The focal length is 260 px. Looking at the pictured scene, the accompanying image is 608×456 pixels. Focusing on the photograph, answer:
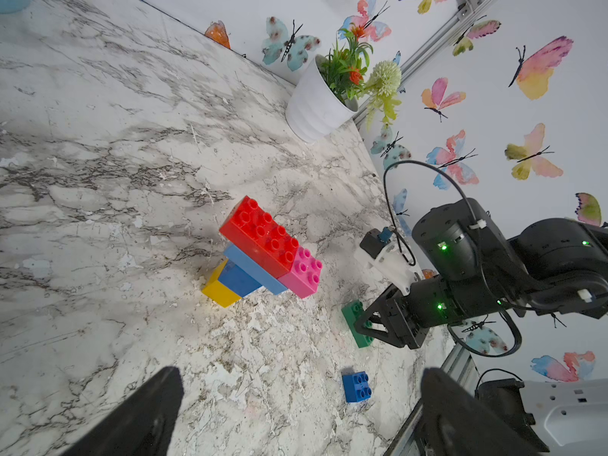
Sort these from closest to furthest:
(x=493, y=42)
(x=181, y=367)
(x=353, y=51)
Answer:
(x=181, y=367)
(x=353, y=51)
(x=493, y=42)

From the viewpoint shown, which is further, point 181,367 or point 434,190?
point 434,190

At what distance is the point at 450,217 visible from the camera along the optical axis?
25.4cm

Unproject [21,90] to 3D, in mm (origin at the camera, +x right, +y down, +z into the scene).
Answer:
(-269, -123, 240)

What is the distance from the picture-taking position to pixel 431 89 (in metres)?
0.769

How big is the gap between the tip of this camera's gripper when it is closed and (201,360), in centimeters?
19.7

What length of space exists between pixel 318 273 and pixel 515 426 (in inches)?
14.62

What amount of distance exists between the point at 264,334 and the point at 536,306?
0.895ft

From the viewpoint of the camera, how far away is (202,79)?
0.426 meters

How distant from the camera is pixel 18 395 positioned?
0.165 meters

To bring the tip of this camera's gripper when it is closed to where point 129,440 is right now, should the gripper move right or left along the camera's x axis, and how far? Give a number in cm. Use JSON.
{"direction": "left", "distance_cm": 4.5}

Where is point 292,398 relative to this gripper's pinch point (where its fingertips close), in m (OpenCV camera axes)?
(-0.012, 0.135, 0.202)

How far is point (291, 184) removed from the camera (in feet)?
1.540

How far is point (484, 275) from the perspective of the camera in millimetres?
250

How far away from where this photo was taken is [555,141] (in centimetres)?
60.2

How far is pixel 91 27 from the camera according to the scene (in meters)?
0.323

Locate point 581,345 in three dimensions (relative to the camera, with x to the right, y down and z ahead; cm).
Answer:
(63.4, 25.2, 59.0)

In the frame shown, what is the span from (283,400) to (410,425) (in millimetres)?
261

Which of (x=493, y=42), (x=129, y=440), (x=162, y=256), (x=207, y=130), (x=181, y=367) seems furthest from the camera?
(x=493, y=42)

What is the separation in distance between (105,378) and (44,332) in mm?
54

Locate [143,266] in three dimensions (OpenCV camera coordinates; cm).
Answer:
(-15.8, 3.6, 24.8)

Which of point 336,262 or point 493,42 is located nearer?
point 336,262

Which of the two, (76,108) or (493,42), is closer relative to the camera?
(76,108)

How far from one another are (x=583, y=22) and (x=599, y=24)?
0.028 meters

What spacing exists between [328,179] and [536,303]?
0.409m

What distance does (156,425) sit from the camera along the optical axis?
7.9 centimetres

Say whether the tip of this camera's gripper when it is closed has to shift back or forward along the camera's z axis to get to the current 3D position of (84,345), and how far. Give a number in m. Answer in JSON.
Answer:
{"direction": "forward", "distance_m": 0.102}
